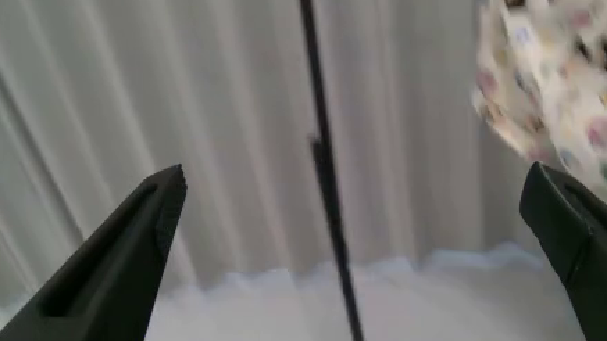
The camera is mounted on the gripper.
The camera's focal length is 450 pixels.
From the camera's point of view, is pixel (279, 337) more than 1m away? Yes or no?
yes
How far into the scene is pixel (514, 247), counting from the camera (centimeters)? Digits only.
146.6
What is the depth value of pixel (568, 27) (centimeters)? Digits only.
67.4
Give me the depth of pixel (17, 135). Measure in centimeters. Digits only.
140.0
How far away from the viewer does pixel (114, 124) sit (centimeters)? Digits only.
138.1
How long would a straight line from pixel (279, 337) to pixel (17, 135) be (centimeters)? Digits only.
101.3
